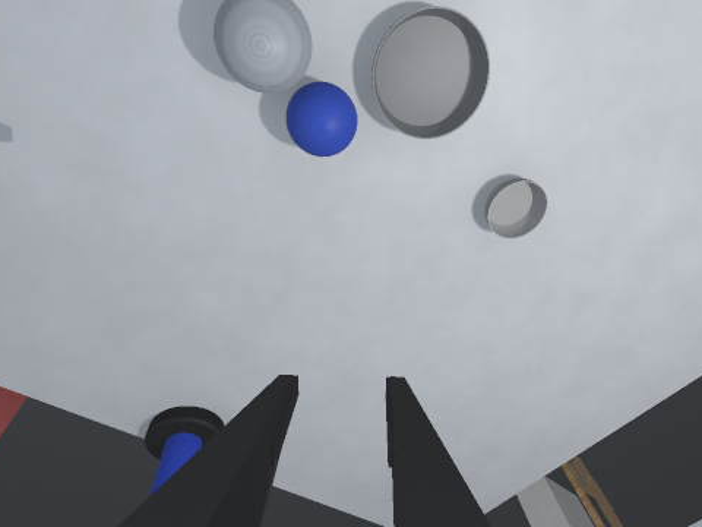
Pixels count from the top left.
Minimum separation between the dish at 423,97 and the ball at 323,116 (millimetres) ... 18 mm
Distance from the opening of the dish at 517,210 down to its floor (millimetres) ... 19 mm
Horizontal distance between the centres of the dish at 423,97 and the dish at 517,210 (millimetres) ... 159 mm
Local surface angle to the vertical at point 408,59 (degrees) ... 90°
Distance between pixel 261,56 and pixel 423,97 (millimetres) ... 147 mm
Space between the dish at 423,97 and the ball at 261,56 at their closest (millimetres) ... 48 mm
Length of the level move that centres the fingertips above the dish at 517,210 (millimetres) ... 213 mm
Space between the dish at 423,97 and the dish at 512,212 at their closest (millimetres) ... 79 mm
